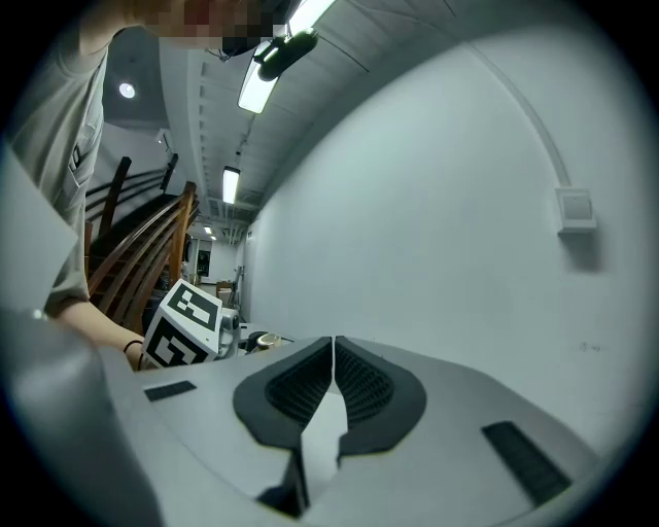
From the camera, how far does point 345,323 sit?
1.996ft

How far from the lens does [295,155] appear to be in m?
1.494

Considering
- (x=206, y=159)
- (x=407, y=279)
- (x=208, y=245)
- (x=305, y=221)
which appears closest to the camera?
(x=407, y=279)

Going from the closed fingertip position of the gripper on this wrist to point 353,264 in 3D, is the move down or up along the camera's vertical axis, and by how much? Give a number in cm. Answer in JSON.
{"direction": "up", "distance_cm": 3.9}

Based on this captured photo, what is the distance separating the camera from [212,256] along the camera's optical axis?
13.814 feet

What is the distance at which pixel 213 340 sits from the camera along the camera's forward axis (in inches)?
4.59

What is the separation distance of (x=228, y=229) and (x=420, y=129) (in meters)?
4.525

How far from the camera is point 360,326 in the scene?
0.540 metres

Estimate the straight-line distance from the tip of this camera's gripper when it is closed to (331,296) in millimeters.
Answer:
613

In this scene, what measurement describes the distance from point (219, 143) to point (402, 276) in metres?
2.346

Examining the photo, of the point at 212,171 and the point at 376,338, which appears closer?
the point at 376,338

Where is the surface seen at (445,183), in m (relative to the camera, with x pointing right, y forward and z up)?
(0.319, 0.347, 0.213)

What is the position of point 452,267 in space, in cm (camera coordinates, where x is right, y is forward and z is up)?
(30.2, 32.5, -1.6)

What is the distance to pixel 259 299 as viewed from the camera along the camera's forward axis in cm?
181.7

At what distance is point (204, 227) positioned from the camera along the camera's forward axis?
344.9 centimetres

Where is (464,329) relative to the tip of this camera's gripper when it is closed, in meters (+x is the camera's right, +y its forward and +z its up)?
(0.321, 0.170, -0.109)

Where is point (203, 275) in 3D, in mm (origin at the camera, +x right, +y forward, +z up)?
(-4168, 4287, -487)

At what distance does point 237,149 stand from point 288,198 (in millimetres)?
1137

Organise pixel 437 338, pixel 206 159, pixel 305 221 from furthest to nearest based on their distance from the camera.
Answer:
1. pixel 206 159
2. pixel 305 221
3. pixel 437 338

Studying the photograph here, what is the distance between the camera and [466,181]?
298 mm

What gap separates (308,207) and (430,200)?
792 millimetres

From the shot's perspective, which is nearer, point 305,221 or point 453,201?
point 453,201

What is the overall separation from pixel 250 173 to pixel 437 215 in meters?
2.592

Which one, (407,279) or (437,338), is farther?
(407,279)

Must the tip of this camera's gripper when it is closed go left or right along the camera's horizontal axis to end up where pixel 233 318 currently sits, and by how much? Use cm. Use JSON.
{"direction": "left", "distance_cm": 11.1}

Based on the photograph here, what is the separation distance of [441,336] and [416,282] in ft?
0.512

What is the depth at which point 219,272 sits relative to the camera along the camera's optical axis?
171.30 inches
